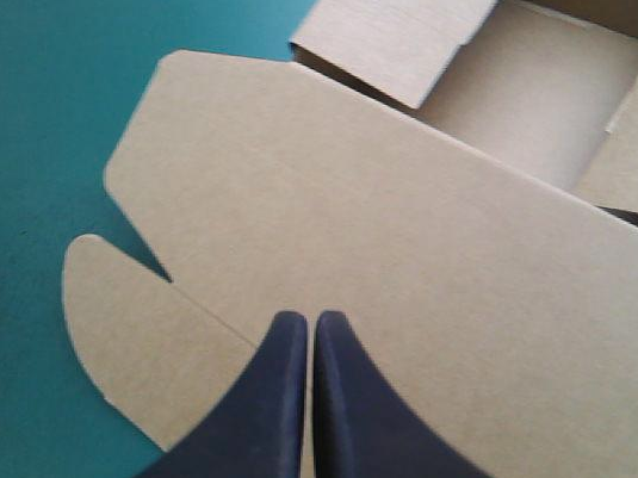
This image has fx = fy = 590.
Measured in 3D, the distance from the surface at (x=401, y=57) to the surface at (x=122, y=243) is 0.274 m.
Relative to the camera, the surface at (x=115, y=442) sits at a depth of 0.432 m.
Measured from the camera, the farther of the surface at (x=551, y=153) and the surface at (x=74, y=208) is the surface at (x=74, y=208).
The camera is separated from the surface at (x=119, y=423) by 0.437 m.
From the lens, the surface at (x=401, y=57) is about 0.392 m away.
Looking through the camera, the surface at (x=122, y=243) is about 0.494 m away.
The surface at (x=54, y=309) is at a depth of 0.483 m.
